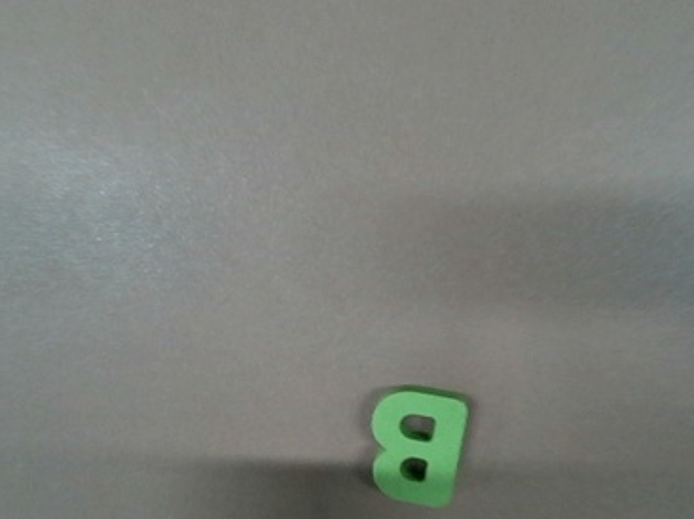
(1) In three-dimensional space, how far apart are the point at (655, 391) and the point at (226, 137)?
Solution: It comes to 13.8 cm.
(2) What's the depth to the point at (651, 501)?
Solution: Roughly 20.3 cm from the viewpoint.
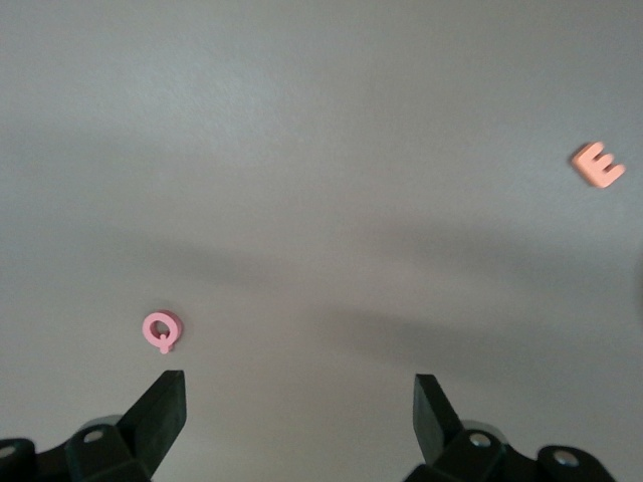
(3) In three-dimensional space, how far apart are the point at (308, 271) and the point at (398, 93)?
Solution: It comes to 15.7 cm.
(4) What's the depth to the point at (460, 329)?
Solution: Roughly 32.6 cm from the viewpoint.
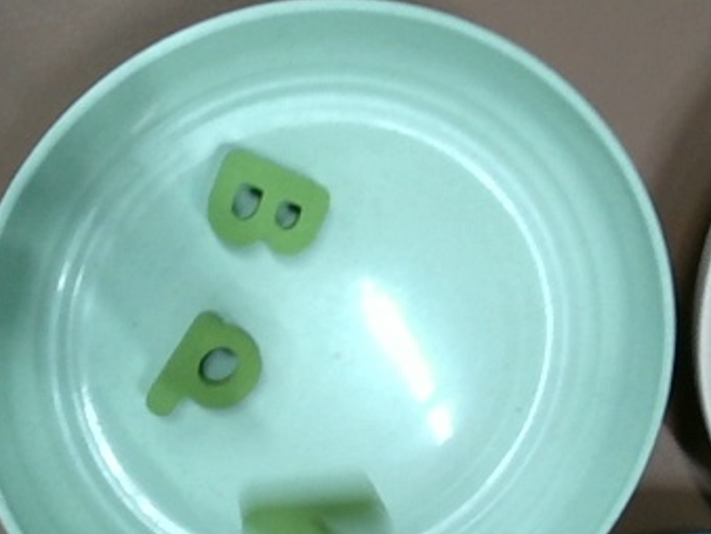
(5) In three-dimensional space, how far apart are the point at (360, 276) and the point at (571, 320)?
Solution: It comes to 6.7 cm.
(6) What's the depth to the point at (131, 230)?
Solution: Roughly 22.6 cm from the viewpoint.
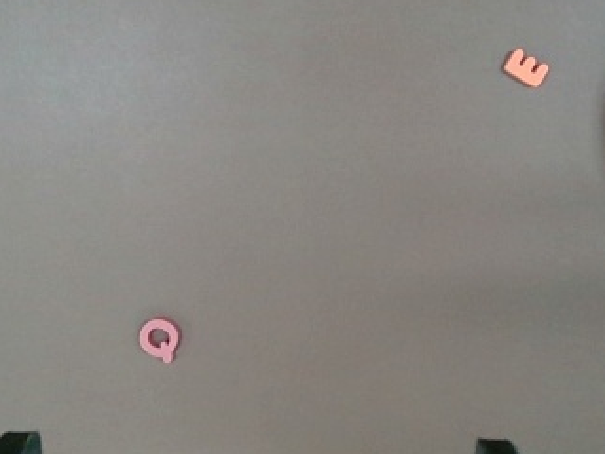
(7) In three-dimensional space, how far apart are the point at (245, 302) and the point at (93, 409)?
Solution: It comes to 16.4 cm.
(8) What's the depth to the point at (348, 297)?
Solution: Roughly 62.8 cm from the viewpoint.
